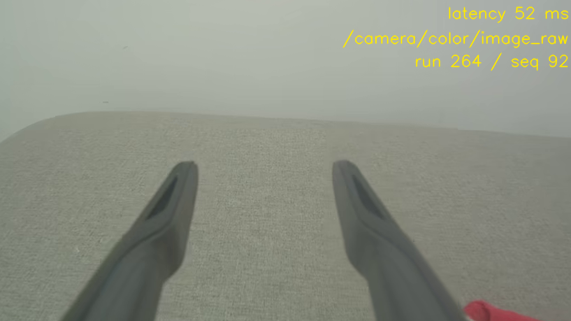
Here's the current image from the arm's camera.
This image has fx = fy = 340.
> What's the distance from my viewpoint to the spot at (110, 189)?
Looks like 31.7 centimetres.
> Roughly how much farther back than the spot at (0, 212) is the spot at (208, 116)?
Looks like 17.9 centimetres.
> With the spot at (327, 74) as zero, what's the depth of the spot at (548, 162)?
Looks like -20.9 centimetres.
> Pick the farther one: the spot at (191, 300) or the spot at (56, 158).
Looks like the spot at (56, 158).
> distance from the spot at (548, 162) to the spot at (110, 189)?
It's about 47.5 centimetres.
